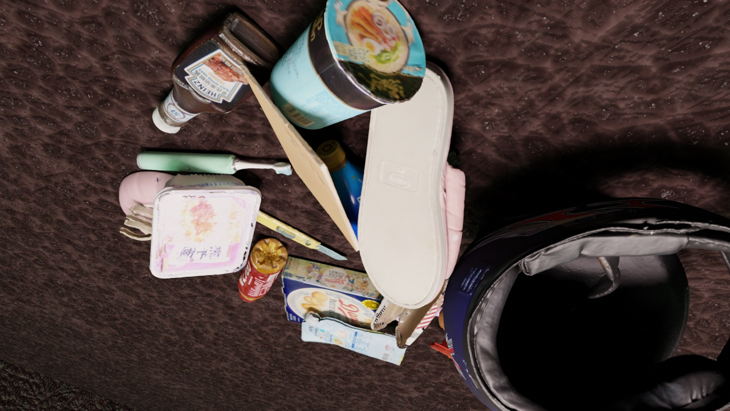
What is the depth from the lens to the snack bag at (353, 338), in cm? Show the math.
Edges: (301, 324), (405, 351)
Real span across the line of sight ~ 19.2 cm
Apparent span = sqrt((405 - 301)**2 + (351 - 324)**2) = 107 px
Focal length ~ 520 px
Distance = focal length * real span / apparent span = 520 * 19.2 / 107 = 93.3 cm
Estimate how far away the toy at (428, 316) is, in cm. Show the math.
Edges: (395, 320), (441, 307)
Real span across the line of sight ~ 8.0 cm
Apparent span = sqrt((441 - 395)**2 + (320 - 307)**2) = 48 px
Distance = focal length * real span / apparent span = 520 * 8.0 / 48 = 86.7 cm
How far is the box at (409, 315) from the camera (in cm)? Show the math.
Edges: (446, 279), (398, 347)
Real span across the line of sight ~ 12.8 cm
Apparent span = sqrt((446 - 398)**2 + (347 - 279)**2) = 83 px
Distance = focal length * real span / apparent span = 520 * 12.8 / 83 = 80.2 cm
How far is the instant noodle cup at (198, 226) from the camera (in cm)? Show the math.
Edges: (152, 226), (255, 226)
Real span across the line of sight ~ 14.5 cm
Apparent span = 255 - 152 = 103 px
Distance = focal length * real span / apparent span = 520 * 14.5 / 103 = 73.2 cm
